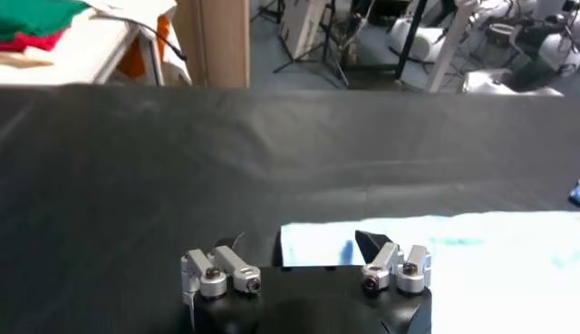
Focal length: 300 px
camera range to the spot at pixel (43, 174): 10.2 inches
extra depth of the spot at pixel (131, 62) over the spot at pixel (135, 297): 26.6 inches
the spot at pixel (490, 222) distance from viewpoint: 10.5 inches
real distance the spot at pixel (435, 14) to the spot at pixel (43, 174): 121.0 inches
the spot at pixel (158, 218)/the spot at pixel (435, 14) closer to camera: the spot at pixel (158, 218)
true distance the spot at pixel (131, 62) to the spot at pixel (496, 83): 76.4 inches
camera range to the spot at pixel (496, 83): 69.9 inches
